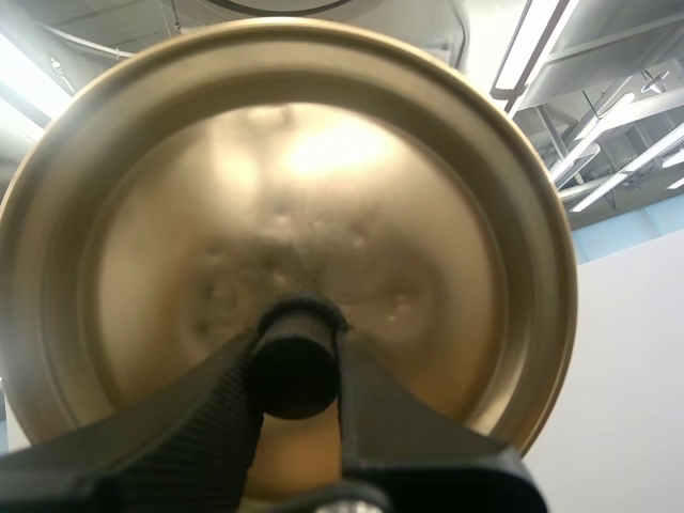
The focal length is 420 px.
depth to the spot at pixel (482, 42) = 1.70 m.
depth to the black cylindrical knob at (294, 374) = 0.11 m.
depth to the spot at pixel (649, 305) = 0.48 m.
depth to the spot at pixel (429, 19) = 1.52 m.
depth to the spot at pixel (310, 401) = 0.11 m.
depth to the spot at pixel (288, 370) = 0.11 m.
